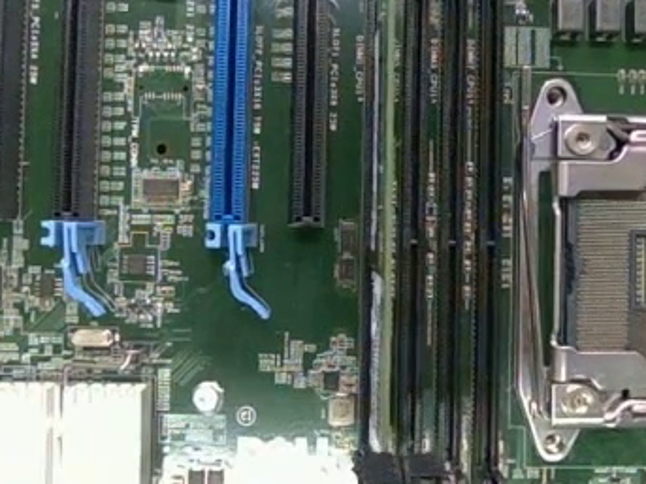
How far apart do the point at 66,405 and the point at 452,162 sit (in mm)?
119

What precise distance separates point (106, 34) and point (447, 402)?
136 mm

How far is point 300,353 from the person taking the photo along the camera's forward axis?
203 mm

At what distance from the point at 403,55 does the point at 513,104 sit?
0.108 ft

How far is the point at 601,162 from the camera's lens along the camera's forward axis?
7.62 inches

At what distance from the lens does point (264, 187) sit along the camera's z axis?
7.97 inches

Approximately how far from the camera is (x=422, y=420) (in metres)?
0.20

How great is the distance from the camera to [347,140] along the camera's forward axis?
20.2 centimetres

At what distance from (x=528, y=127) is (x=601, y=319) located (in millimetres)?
56

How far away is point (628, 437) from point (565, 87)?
9.8 centimetres

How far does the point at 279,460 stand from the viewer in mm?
204

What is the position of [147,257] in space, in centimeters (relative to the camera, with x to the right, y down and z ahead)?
(-4.7, 0.4, 20.3)

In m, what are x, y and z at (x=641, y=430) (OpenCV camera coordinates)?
(0.088, 0.052, 0.201)

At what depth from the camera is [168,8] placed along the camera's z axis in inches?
7.97

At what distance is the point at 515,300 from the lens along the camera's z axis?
0.657 feet

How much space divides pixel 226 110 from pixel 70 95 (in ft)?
0.14

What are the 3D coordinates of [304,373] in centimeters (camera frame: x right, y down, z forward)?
(-0.5, 3.5, 20.3)

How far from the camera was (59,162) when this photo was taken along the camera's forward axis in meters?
0.20
